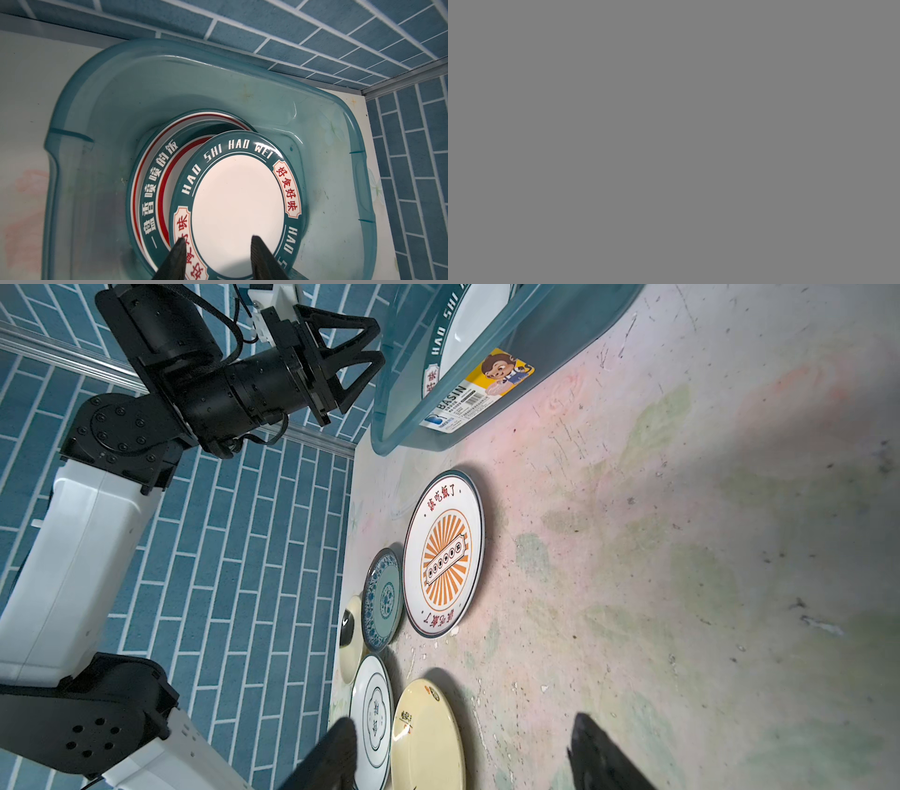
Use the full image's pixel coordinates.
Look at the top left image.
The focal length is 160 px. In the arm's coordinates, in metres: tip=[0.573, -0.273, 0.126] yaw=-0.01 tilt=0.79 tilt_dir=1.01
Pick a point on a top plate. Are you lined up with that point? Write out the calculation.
Top plate: at (237, 213)
Going straight down, the gripper lands at: (185, 215)
Error right in the image ≈ 0.066 m
Error up in the image ≈ -0.004 m
Image right, in the arm's axes = (cos(yaw), sin(yaw)) = (cos(-0.01), sin(-0.01)) = (1.000, -0.010)
Image up, in the arm's axes = (-sin(yaw), cos(yaw)) = (0.010, 1.000)
Move = error right × image right + error up × image up = 0.066 × (1.000, -0.010) + (-0.004) × (0.010, 1.000) = (0.066, -0.005) m
New position = tip + move = (0.573, -0.273) + (0.066, -0.005) = (0.639, -0.278) m
Distance to move = √(0.066² + (-0.005)²) = 0.066 m
Lined up (within 0.02 m)? 0.066 ≥ 0.02, so no
